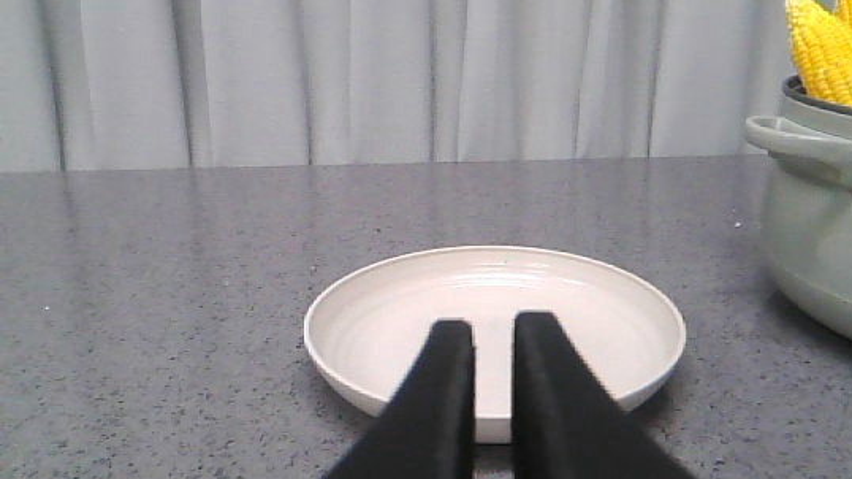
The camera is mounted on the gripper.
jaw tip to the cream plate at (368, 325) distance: 33.1 cm.
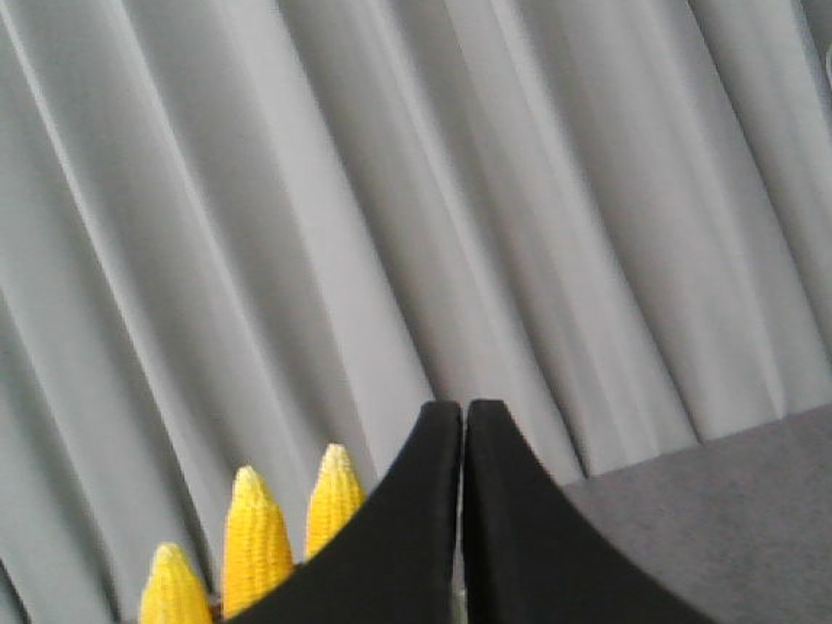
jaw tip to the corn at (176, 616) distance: 42.7 cm.
